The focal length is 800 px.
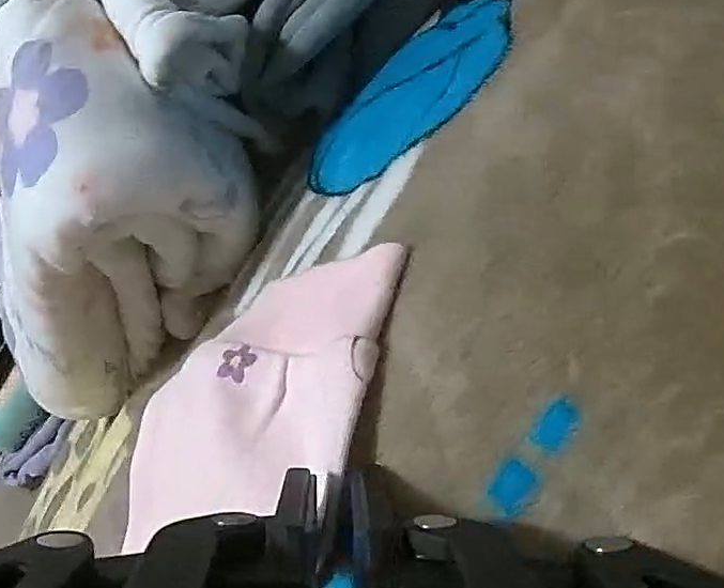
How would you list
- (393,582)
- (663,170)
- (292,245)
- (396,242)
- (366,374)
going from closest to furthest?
1. (393,582)
2. (663,170)
3. (366,374)
4. (396,242)
5. (292,245)

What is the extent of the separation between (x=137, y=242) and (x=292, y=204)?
0.189 ft

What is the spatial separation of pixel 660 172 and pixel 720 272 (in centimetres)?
2.6

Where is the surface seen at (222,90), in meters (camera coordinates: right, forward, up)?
(-0.051, 0.285, 0.075)

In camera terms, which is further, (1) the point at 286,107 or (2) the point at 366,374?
(1) the point at 286,107

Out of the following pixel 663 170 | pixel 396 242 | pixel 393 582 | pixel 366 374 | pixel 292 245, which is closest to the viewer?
pixel 393 582

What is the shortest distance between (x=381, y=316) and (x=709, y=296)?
0.080 meters

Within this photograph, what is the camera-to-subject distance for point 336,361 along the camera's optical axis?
166 mm

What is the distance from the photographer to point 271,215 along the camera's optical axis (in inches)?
11.81

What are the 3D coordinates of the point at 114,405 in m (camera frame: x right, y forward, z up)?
(-0.114, 0.354, -0.052)

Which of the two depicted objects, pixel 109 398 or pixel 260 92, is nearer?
pixel 260 92

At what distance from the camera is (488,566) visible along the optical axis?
0.082 meters

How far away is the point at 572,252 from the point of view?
0.133 metres

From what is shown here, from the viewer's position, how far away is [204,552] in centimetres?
8.6

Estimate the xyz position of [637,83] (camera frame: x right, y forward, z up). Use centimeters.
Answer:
(5.2, 14.0, 3.9)

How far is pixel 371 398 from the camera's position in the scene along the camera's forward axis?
0.535ft

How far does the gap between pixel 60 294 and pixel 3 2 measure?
114 millimetres

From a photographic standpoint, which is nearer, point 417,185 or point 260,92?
point 417,185

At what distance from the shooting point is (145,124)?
9.72 inches

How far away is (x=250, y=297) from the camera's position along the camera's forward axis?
0.274 metres

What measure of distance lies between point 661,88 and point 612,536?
3.13 inches

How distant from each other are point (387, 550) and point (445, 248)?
0.087 m

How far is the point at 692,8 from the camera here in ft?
0.443
